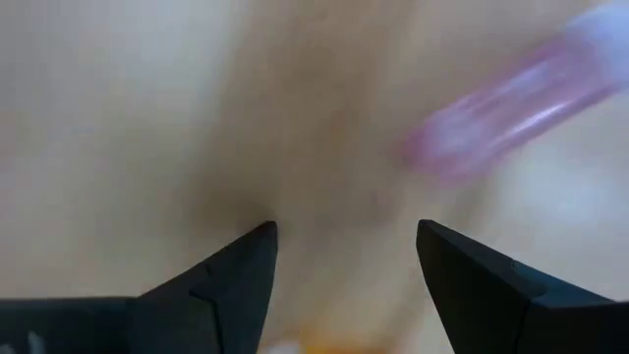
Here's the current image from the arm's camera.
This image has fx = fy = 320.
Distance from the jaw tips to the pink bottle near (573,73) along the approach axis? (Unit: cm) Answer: Depth-wise, along the approach, the pink bottle near (573,73) lies in front of the fingers by 2.0 cm.
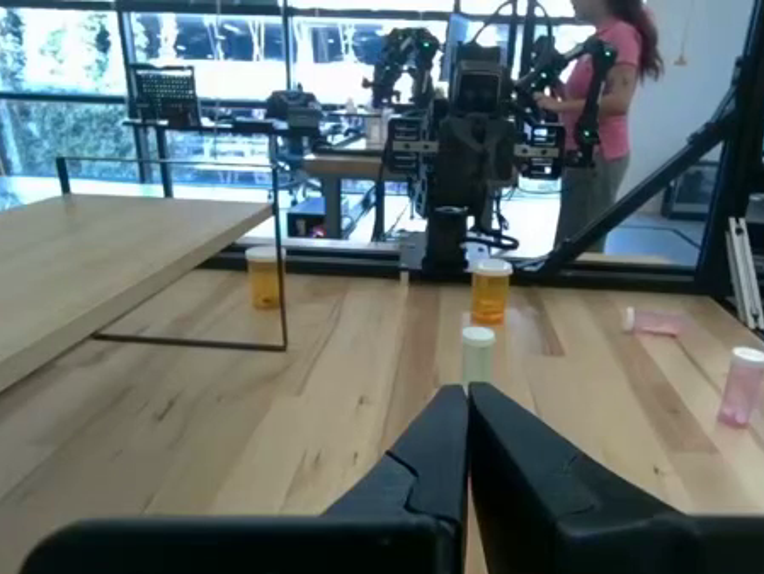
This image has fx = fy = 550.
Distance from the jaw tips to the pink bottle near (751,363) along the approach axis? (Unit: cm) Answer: Depth-wise, along the approach, the pink bottle near (751,363) lies in front of the fingers by 29.5 cm.
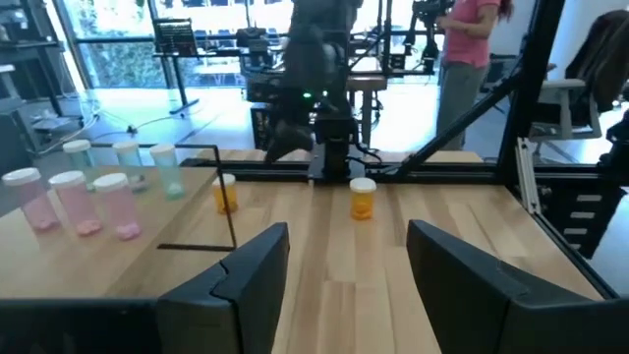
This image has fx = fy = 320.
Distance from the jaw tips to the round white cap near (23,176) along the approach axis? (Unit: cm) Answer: Depth-wise, along the approach, the round white cap near (23,176) lies in front of the fingers by 18.5 cm.
